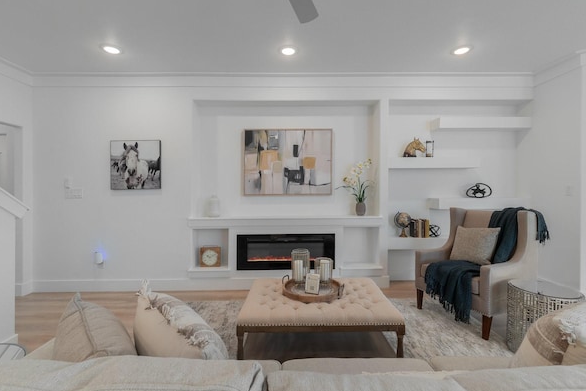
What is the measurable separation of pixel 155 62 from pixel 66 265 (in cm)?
254

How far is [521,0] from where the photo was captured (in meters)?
2.07

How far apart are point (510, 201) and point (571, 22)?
6.32 feet

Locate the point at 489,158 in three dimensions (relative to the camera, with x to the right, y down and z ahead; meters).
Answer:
(2.55, -0.48, 3.76)

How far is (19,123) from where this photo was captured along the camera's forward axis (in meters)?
3.29

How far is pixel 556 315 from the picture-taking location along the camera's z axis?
2.99ft

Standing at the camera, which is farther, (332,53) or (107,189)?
(107,189)

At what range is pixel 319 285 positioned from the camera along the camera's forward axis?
2.19m

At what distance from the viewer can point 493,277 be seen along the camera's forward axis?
2.23 meters

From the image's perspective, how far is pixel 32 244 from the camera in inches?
136

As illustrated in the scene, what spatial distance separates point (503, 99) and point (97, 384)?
14.4 ft

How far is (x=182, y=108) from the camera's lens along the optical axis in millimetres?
3479

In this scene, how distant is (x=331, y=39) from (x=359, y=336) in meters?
2.54

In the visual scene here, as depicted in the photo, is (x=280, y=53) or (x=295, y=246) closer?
(x=280, y=53)

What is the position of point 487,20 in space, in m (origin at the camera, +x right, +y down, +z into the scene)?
(1.55, -1.39, 2.31)

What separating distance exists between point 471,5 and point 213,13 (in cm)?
193

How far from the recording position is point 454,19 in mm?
2300

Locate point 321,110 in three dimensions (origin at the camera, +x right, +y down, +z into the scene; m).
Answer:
(0.37, -1.09, 3.77)

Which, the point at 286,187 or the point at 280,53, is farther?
the point at 286,187

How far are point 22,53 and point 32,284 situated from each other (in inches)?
98.2

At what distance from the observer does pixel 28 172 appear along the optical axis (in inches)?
133
